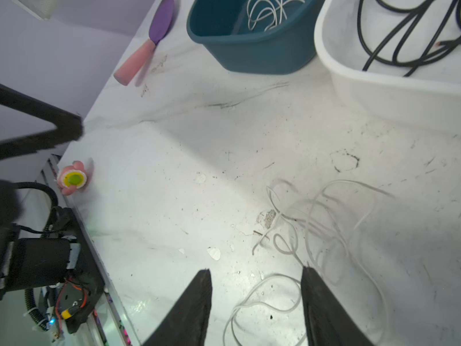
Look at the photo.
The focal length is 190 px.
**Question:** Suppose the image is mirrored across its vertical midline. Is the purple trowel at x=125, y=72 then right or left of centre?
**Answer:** right

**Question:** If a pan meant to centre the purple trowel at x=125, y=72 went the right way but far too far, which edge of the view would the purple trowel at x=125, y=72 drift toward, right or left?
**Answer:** right

